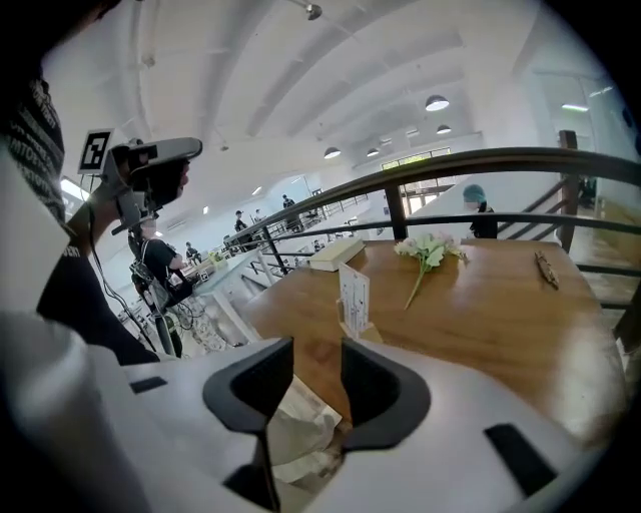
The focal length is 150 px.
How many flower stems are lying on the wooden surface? There is one flower stem on the wooden surface.
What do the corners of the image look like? The corners are dark, with the wide-angle view fading to black at the edges.
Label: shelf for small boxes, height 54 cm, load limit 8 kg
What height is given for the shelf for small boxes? 54 cm
Let me know the depth of the point at <301, 385>. 214 mm
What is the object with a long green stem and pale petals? A flower
distance camera the card stand located at <353, 298> 242 mm
